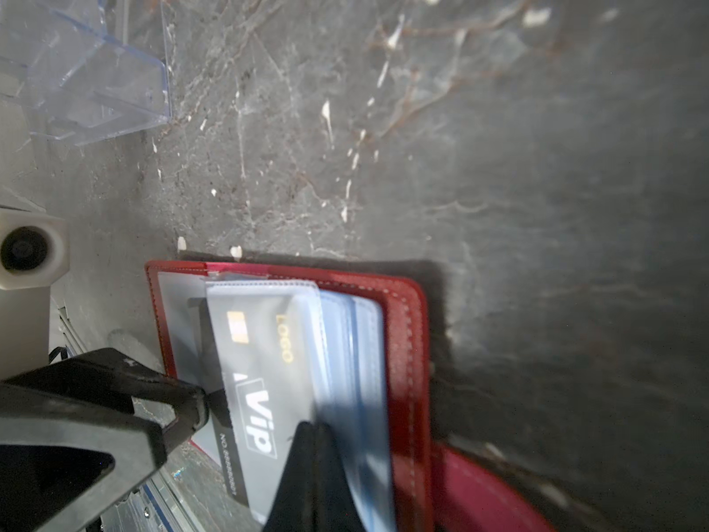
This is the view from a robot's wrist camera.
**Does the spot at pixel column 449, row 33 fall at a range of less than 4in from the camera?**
yes

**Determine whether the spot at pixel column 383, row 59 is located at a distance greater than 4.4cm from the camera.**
yes

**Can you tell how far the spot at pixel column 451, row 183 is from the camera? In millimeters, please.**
68

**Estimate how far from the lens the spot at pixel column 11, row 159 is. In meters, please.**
0.421

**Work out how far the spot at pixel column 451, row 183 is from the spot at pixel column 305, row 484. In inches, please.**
2.8

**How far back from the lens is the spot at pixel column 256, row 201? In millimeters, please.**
105

